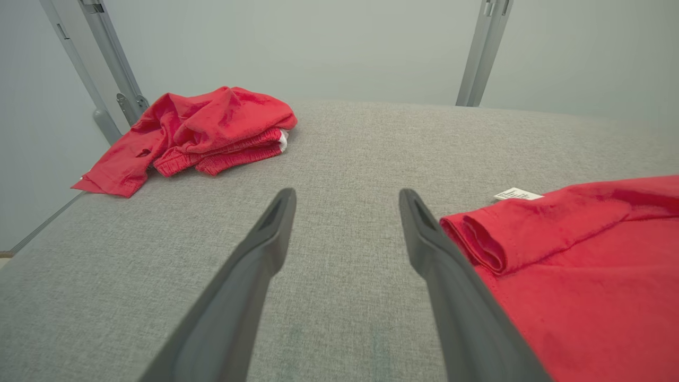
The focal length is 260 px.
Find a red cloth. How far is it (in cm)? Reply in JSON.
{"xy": [213, 131], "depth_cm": 22.9}
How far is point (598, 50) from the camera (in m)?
0.544
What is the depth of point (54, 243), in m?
0.203
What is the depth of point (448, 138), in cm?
30.1
